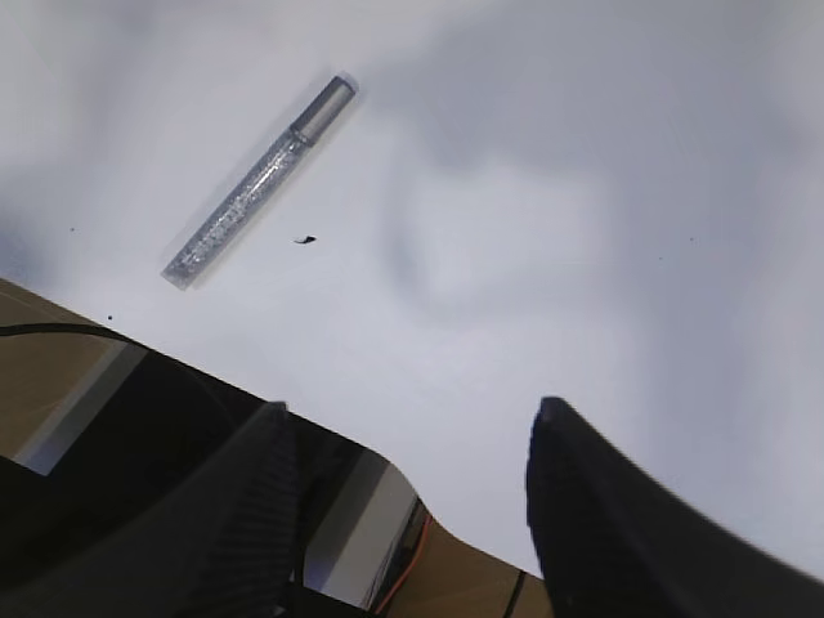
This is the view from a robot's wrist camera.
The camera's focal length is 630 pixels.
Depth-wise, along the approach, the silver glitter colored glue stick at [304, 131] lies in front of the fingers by 19.3 centimeters.
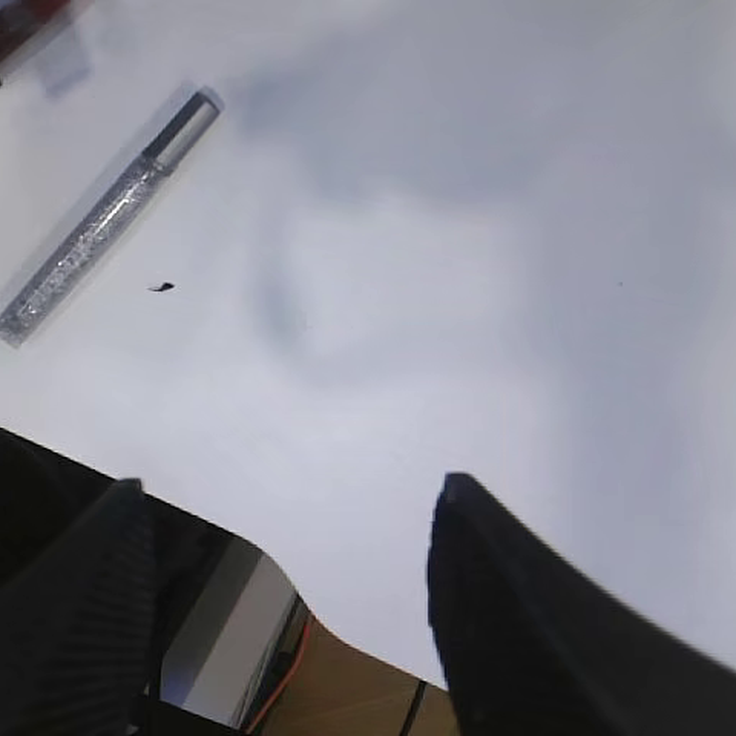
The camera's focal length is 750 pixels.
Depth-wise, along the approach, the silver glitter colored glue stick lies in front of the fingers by 19.2 centimeters.
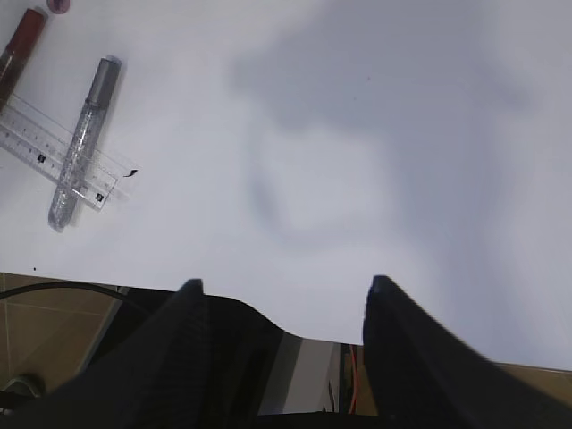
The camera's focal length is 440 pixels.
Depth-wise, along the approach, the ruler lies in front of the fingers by 21.2 centimeters.
